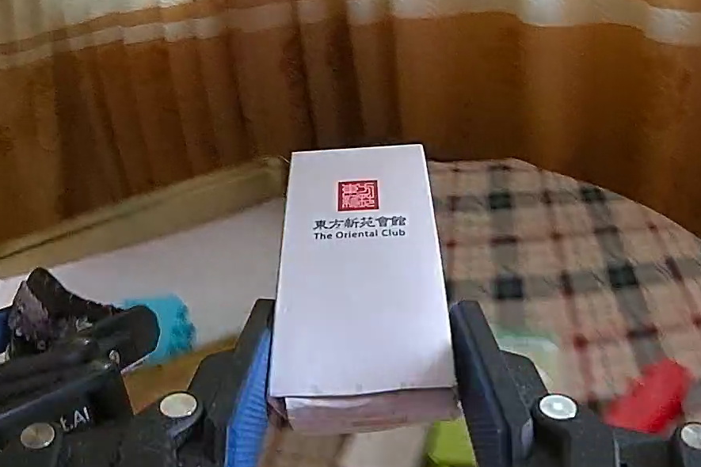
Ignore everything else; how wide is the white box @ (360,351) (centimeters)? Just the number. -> 4.0
